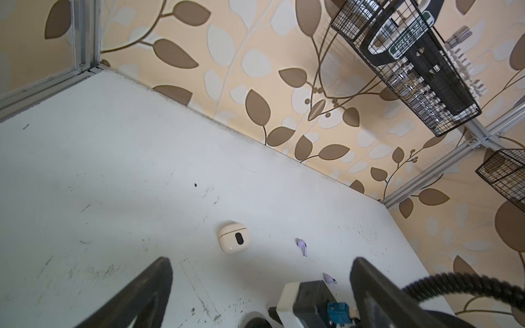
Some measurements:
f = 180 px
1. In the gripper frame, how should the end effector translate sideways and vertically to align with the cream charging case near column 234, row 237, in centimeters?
4.3 cm left, 14.9 cm down
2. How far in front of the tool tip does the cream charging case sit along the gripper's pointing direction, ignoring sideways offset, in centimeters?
15.9 cm
